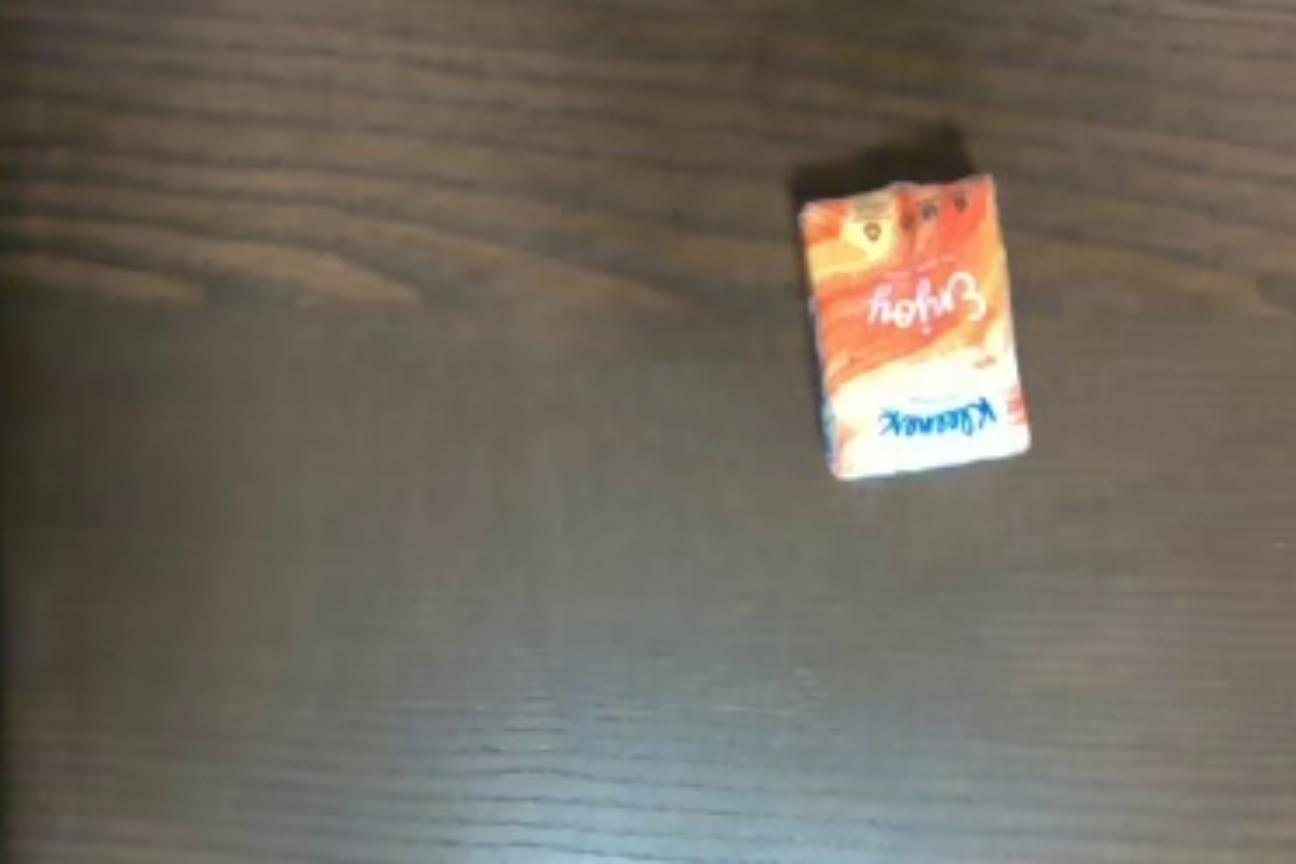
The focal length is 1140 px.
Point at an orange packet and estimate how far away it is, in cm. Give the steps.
Pixel: (904, 242)
Endpoints: (893, 185), (931, 465)
Size in the image = √((931 − 893)² + (465 − 185)²) = 283 px
Real size ≈ 7.5 cm
Distance = focal length × real size ÷ size in the image = 1140 × 7.5 ÷ 283 = 30.2 cm
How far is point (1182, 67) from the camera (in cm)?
32.7
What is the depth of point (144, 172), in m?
0.313
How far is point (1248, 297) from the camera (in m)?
0.329
